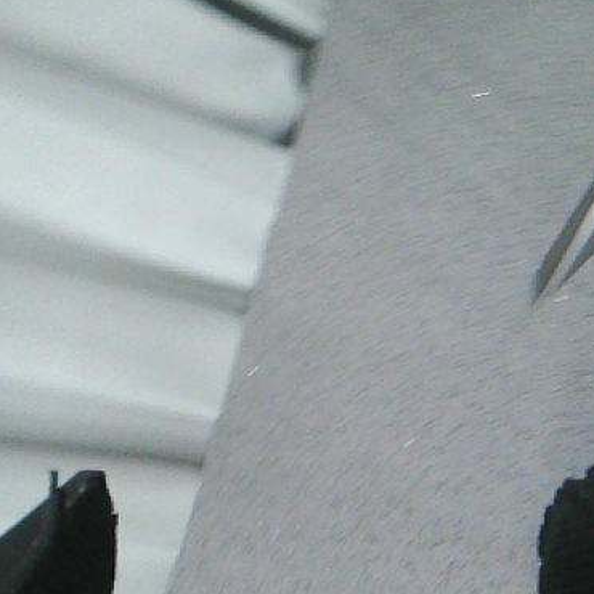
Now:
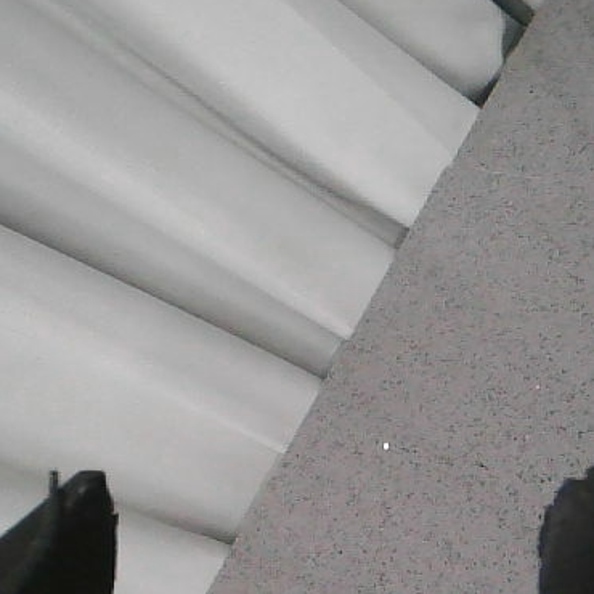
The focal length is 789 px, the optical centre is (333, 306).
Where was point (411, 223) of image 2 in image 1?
[250, 288]
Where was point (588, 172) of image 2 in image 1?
[406, 205]
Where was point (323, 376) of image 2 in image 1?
[201, 464]
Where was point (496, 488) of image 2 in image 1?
[391, 562]
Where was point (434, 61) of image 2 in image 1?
[231, 113]
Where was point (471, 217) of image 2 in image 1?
[306, 271]
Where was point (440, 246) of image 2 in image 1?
[284, 307]
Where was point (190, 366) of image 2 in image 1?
hidden
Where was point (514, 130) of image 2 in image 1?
[327, 171]
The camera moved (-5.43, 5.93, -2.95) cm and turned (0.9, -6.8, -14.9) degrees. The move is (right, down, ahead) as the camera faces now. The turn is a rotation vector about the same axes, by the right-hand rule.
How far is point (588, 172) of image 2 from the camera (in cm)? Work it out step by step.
Same point in image 1: (406, 205)
Lens distortion: small
Corrected for the turn = (406, 205) rotated by (-0.9, 6.8, 14.9) degrees = (523, 250)
Parallax in y = 250 - 172 = 78 px
Pixels from centre = 250 - 306 = -56 px
Depth = (focal length × move down - pixels from centre × move ahead) / parallax = (789 × 5.93 - (-56) × (-2.95)) / 78 = (4678.77 - 165.2) / 78 = 4513.57 / 78 = 57.9 cm
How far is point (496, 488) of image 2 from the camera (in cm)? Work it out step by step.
Same point in image 1: (391, 562)
Lens distortion: small
Corrected for the turn = (391, 562) rotated by (-0.9, 6.8, 14.9) degrees = (415, 597)
Parallax in y = 597 - 488 = 109 px
Pixels from centre = 597 - 306 = 291 px
Depth = (focal length × move down - pixels from centre × move ahead) / parallax = (789 × 5.93 - 291 × (-2.95)) / 109 = (4678.77 - (-858.45)) / 109 = 5537.22 / 109 = 50.8 cm
